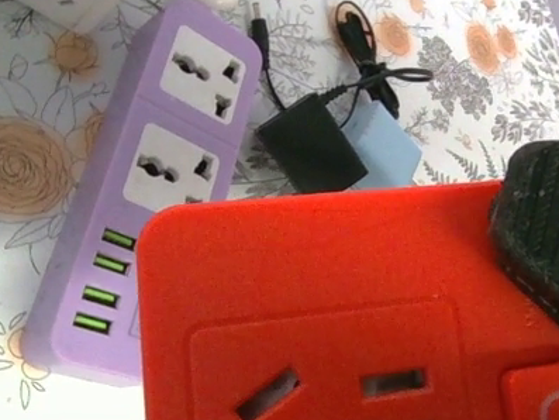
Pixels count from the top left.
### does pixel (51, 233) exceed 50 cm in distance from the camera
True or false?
False

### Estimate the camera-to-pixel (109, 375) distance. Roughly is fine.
22 cm

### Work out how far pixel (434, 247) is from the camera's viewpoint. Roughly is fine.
7 cm

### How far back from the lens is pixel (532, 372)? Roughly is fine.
6 cm

